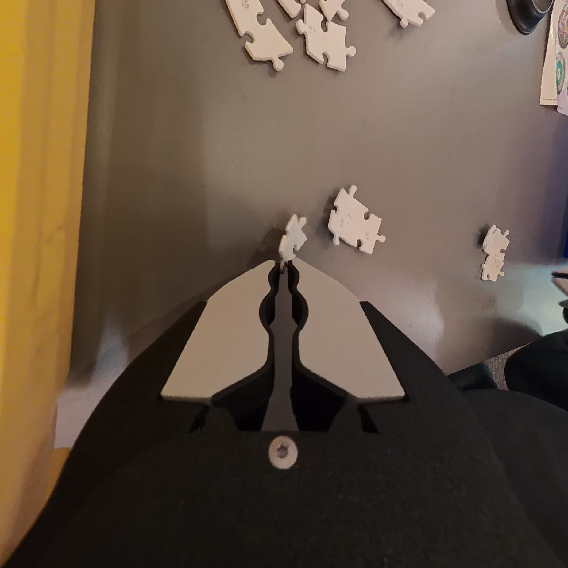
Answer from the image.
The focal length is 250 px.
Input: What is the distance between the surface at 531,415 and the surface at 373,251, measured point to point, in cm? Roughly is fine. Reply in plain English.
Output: I'd say 26 centimeters.
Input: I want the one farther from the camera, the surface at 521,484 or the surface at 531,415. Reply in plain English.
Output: It would be the surface at 531,415.
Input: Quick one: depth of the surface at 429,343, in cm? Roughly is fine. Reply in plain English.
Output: Approximately 25 centimeters.
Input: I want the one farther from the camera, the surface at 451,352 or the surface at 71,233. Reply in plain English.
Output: Probably the surface at 451,352.
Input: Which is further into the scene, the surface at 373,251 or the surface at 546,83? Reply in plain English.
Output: the surface at 546,83
